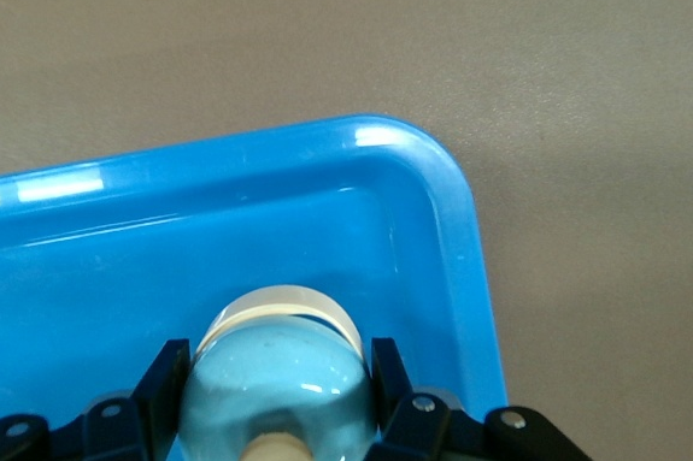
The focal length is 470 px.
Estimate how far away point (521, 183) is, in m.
0.19
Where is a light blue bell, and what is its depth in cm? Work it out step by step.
Pixel: (282, 362)
Edges: (187, 380), (369, 380)
Apparent span = 369 - 187 = 182 px
True span: about 5.3 cm
Distance = focal length * true span / apparent span = 470 * 5.3 / 182 = 13.7 cm
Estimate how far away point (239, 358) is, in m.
0.13
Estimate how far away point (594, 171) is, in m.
0.19
